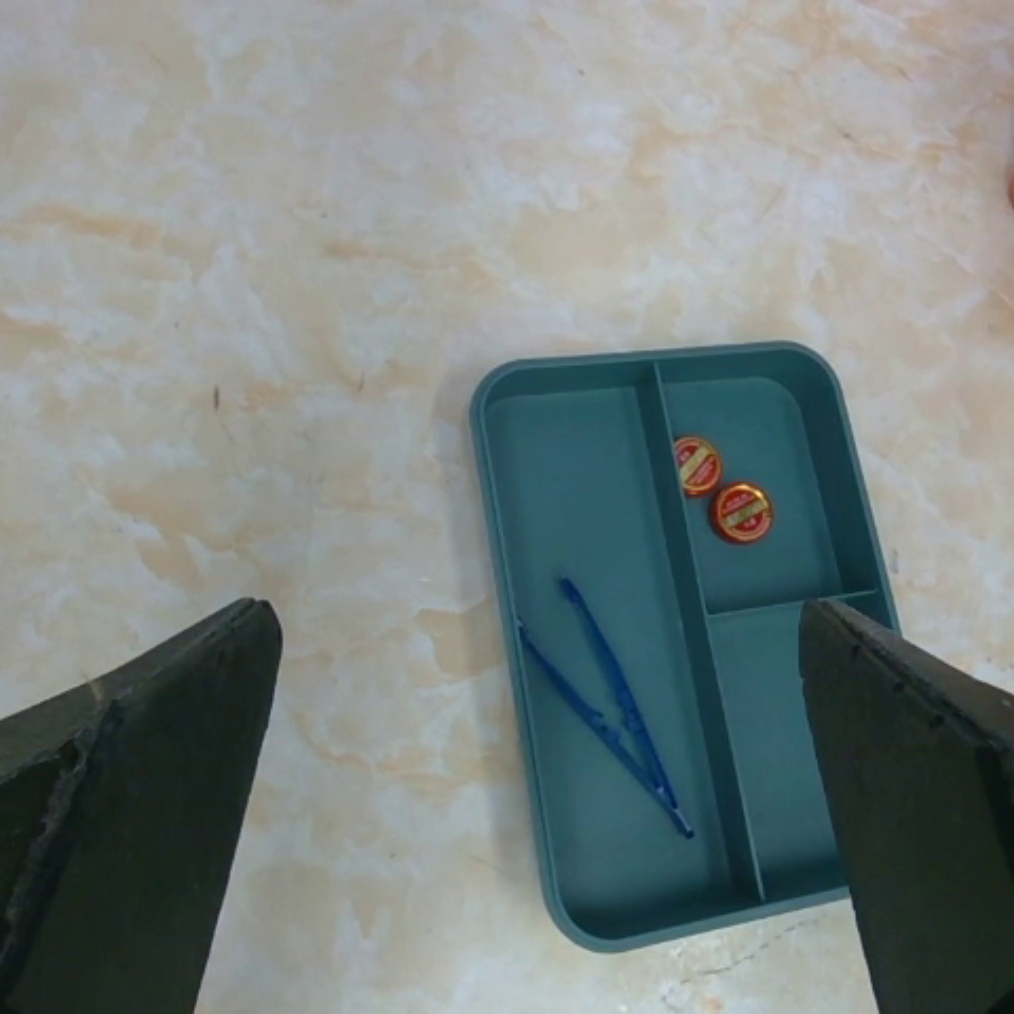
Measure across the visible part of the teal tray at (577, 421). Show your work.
True size ≈ 21.7 cm
Opposite edges: (657, 353), (744, 919)
Size in pixels = √((744 − 657)² + (919 − 353)²) = 573 px
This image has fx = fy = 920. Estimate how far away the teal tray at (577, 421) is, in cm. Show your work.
Distance from the camera = focal length × true size ÷ size in pixels = 920 × 21.7 ÷ 573 = 34.8 cm
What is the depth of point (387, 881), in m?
0.323
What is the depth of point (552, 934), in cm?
32.9
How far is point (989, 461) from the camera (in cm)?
41.7
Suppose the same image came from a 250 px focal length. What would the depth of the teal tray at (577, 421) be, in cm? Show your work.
Distance from the camera = focal length × true size ÷ size in pixels = 250 × 21.7 ÷ 573 = 9.5 cm
